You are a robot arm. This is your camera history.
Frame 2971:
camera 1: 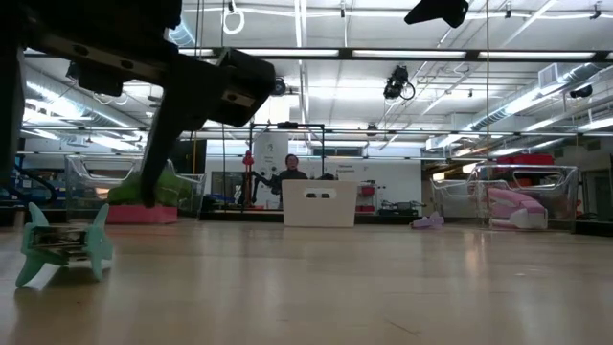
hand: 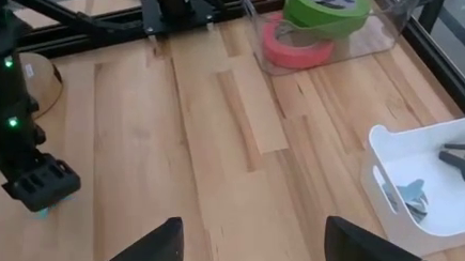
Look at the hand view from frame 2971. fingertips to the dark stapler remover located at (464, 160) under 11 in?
no
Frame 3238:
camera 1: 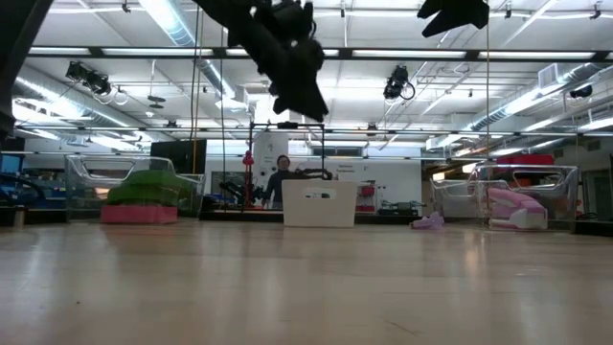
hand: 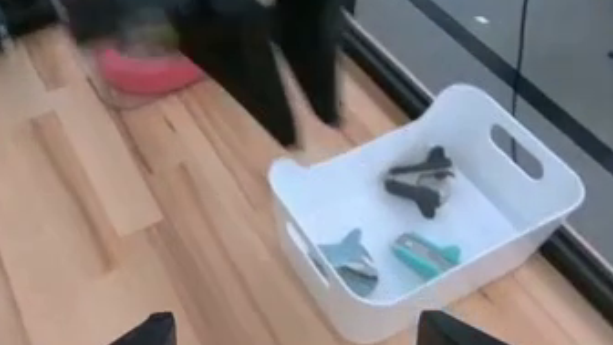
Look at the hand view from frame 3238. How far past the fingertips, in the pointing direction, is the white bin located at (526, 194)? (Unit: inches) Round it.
14
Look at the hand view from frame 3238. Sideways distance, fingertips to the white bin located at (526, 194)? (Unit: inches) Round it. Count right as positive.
8
